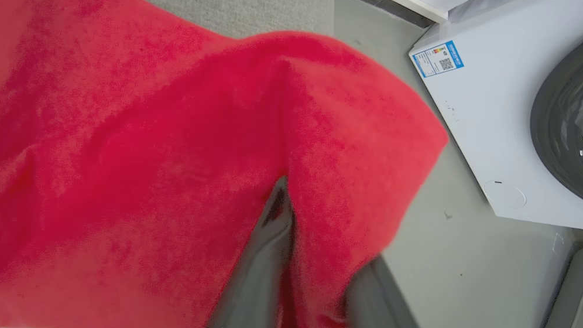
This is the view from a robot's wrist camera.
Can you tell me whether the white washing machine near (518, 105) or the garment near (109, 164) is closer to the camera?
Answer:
Of the two, the white washing machine near (518, 105) and the garment near (109, 164), the one nearest the camera is the garment.
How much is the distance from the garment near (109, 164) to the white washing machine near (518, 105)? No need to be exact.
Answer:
Measured in 3D, the distance from the garment near (109, 164) to the white washing machine near (518, 105) is 705 mm.
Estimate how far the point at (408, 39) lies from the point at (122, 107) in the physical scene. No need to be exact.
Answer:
distance from the point at (122, 107) to the point at (408, 39) is roughly 745 mm
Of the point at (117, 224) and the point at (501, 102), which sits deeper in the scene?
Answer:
Of the pair the point at (117, 224) and the point at (501, 102), the one farther out is the point at (501, 102).
